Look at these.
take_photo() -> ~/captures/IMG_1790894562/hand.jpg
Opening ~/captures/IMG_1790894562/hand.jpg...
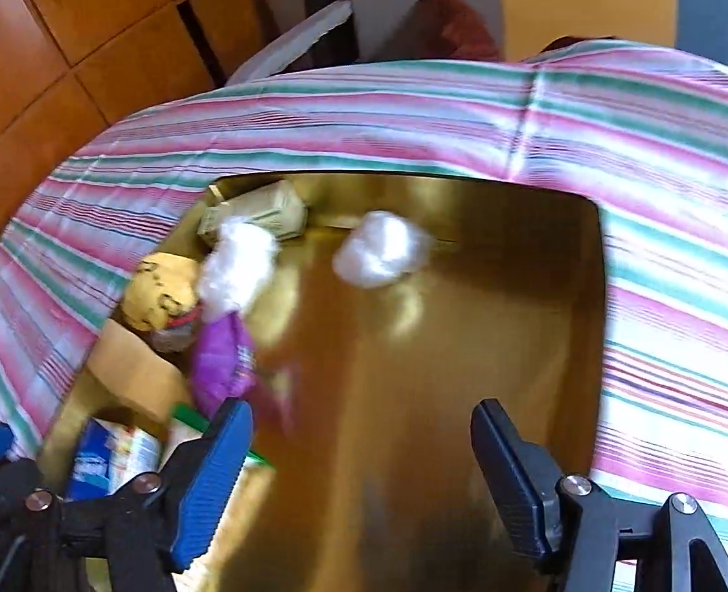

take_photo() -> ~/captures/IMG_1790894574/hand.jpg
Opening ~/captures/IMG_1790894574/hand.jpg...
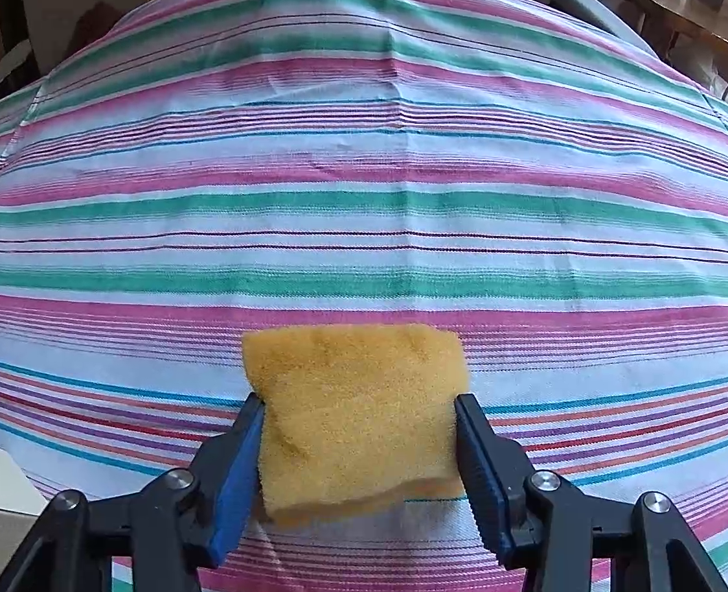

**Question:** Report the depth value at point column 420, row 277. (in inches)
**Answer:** ~6.4 inches

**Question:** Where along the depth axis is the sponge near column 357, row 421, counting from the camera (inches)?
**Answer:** ~4.2 inches

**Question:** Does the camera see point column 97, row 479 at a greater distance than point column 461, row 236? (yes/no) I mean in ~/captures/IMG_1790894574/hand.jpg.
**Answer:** no

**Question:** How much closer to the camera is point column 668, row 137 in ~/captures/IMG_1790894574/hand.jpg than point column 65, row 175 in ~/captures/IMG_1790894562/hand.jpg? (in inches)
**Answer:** 15.4 inches

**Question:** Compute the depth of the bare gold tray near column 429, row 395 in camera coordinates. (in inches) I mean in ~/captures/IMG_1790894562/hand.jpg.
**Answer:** ~7.9 inches

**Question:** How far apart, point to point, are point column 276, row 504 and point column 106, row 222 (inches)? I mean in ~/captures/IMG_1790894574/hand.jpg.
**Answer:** ~6.8 inches

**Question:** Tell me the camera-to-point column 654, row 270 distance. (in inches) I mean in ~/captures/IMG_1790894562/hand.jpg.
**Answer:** ~8.0 inches

